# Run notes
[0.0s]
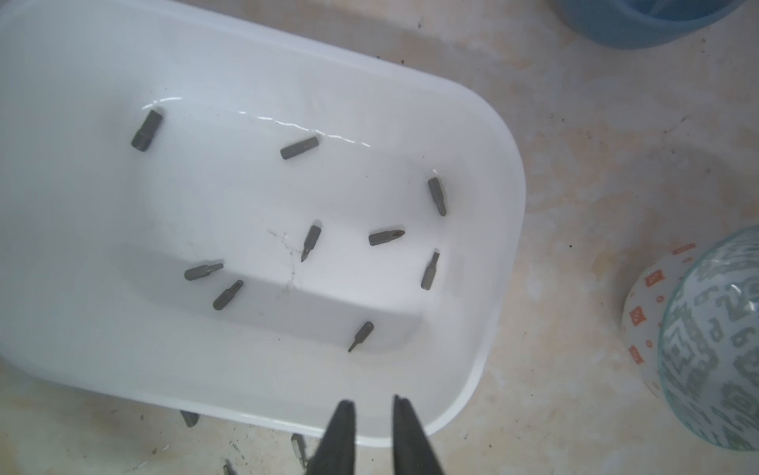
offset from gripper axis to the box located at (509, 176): 0.062 m right / 0.060 m up.
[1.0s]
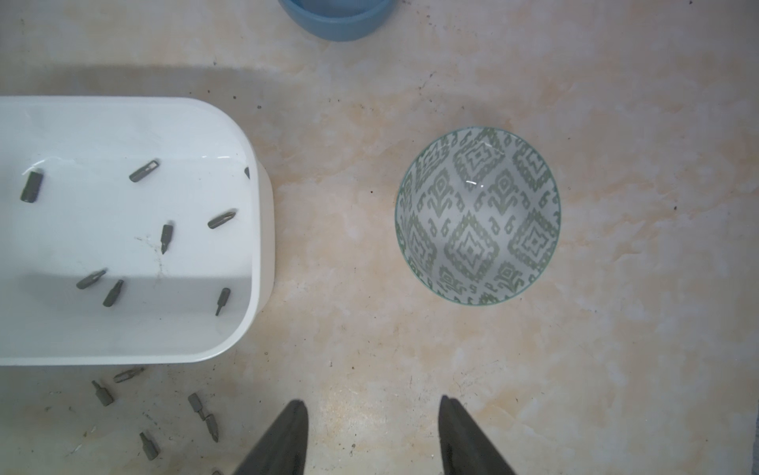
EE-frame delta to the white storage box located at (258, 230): 0.079 m left / 0.018 m up / 0.102 m forward.
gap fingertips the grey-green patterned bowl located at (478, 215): 0.182 m.
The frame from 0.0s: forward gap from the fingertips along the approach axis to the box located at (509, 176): 0.064 m.
